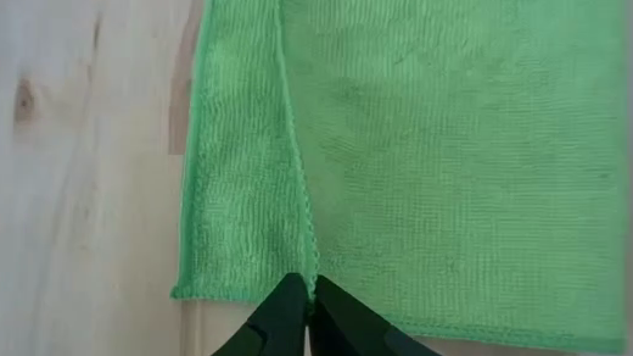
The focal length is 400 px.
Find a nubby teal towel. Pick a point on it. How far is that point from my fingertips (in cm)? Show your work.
Where the fingertips would meet: at (306, 291), depth ≈ 11.0 cm
Nubby teal towel: at (405, 156), depth ≈ 14.5 cm
Ahead = object depth - fingertip depth = 14.5 - 11.0 = 3.5 cm
Right of the fingertips ≈ 4.0 cm
Down from the fingertips ≈ -4.3 cm
Distance = √(ahead² + right² + down²) = √(3.5² + 4.0² + (-4.3)²) = 6.8 cm
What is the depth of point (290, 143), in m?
0.147
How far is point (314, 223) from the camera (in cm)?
14.3
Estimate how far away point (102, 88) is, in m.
0.157
